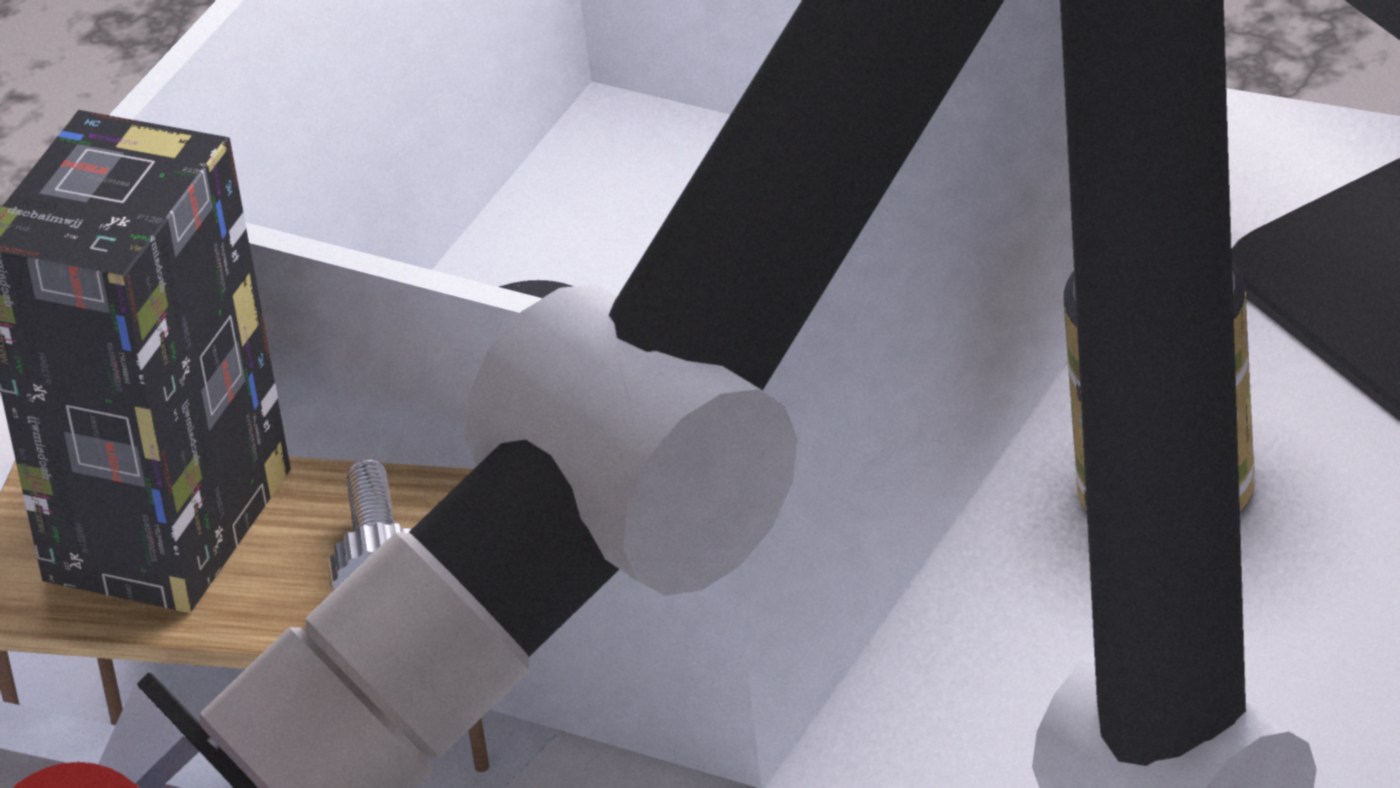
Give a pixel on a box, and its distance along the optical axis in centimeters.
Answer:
(136,360), 214.8 centimeters

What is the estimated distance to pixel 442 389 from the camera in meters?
2.284

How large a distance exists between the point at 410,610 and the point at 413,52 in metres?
0.786

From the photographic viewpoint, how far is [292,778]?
179.9cm

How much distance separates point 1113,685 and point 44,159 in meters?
0.441

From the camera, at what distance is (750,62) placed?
8.717 feet

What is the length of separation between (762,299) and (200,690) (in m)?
0.661

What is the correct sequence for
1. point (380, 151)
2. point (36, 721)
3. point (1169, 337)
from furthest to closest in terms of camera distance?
point (380, 151), point (1169, 337), point (36, 721)

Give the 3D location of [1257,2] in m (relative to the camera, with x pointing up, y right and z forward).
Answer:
(0.261, 0.372, 3.927)

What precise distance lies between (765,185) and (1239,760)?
0.403 m

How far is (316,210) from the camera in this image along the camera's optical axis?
2.509m

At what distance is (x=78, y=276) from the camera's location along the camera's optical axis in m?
2.132

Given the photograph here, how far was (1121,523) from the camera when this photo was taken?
2064mm

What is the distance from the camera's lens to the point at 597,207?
103.91 inches

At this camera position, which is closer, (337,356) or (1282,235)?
(337,356)

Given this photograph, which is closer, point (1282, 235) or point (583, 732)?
point (583, 732)

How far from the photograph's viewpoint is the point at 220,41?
240.3 cm

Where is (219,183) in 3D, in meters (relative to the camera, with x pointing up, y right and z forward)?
(0.078, -0.178, 2.182)
